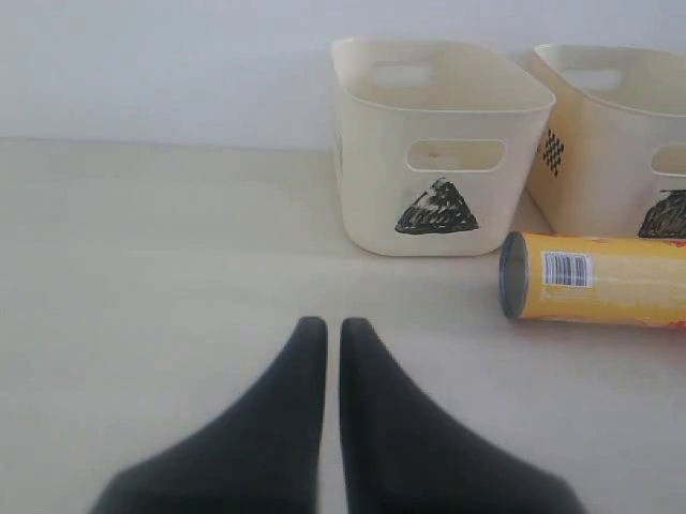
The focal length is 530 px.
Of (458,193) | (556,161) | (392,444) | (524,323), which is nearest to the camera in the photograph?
(392,444)

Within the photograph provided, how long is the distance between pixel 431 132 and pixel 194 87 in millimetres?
367

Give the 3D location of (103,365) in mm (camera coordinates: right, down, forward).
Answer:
(-162, 90, 363)

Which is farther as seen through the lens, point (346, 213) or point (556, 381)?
point (346, 213)

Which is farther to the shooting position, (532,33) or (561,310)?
(532,33)

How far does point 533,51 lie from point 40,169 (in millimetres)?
586

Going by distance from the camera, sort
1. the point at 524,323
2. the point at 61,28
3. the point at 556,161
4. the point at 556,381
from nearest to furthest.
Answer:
the point at 556,381 → the point at 524,323 → the point at 556,161 → the point at 61,28

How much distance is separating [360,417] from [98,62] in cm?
67.6

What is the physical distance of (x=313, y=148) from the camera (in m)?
0.705

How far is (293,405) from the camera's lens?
7.7 cm

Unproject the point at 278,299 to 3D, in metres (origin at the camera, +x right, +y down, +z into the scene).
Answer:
(-0.051, 0.054, 0.430)

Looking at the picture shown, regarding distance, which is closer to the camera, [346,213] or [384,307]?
[384,307]

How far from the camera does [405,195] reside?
44.7 centimetres

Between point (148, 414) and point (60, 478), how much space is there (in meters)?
0.055

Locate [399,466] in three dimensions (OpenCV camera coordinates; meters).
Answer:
(0.007, 0.026, 0.060)

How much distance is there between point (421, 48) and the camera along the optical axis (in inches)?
24.52

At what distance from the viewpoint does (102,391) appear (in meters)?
0.345

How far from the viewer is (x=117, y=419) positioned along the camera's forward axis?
0.327m

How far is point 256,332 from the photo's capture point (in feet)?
1.298

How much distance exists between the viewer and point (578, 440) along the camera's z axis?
32.7cm

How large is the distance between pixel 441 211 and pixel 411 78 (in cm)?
25.2

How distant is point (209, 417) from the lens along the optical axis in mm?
330

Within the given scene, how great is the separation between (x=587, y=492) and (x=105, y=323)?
338mm
